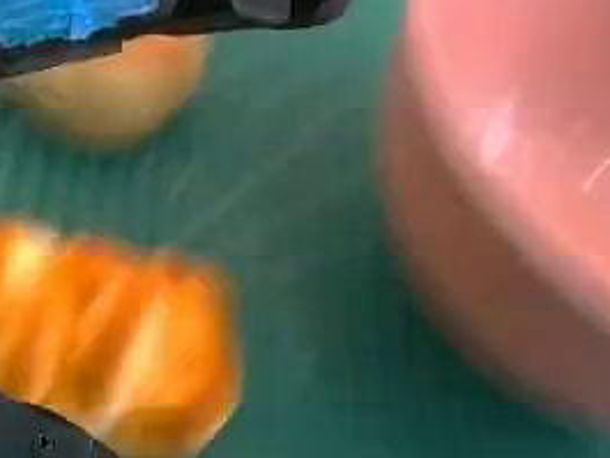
Weighing the spot at pixel (374, 63) against the spot at pixel (291, 399) for camera distance, the nearer is the spot at pixel (291, 399).
Measured point to point, the spot at pixel (525, 417) and the spot at pixel (155, 113) are 15.7 cm apart.
The photo places the spot at pixel (155, 113) at a depth of 30.4 cm.
The camera's distance to the spot at pixel (539, 279) comes out to 21.3 cm.
From where the picture was taken, the spot at pixel (525, 417) is about 30.5 cm away.
From the lens, the spot at pixel (113, 325) is about 21.9 cm away.
